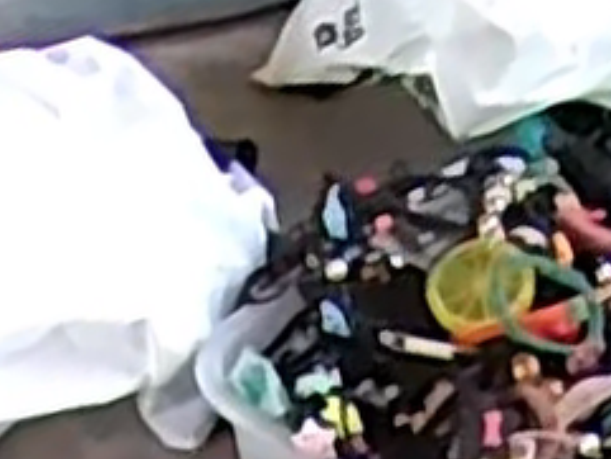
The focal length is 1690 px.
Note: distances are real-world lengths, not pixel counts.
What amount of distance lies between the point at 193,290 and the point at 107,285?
0.045m

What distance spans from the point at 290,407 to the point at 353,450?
4.5cm

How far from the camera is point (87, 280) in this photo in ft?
2.872

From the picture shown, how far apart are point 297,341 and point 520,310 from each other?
13.3 cm

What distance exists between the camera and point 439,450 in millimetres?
769

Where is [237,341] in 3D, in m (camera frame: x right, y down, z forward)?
(-0.034, 0.056, 0.849)

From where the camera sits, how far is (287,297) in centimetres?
87.8

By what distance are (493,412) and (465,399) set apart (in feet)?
0.047

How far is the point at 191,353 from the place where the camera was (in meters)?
0.838

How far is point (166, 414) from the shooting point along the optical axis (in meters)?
0.864

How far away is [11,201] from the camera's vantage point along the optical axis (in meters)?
0.901

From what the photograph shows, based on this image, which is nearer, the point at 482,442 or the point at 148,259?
the point at 482,442

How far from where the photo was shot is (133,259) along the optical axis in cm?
89.7

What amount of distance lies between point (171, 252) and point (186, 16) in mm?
383

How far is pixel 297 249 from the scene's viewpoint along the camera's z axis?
35.30 inches

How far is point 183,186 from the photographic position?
3.131ft

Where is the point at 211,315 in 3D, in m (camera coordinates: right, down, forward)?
(-0.048, 0.044, 0.877)

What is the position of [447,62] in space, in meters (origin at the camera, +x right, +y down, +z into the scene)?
(0.088, -0.104, 1.049)

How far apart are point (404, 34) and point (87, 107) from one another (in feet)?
0.832
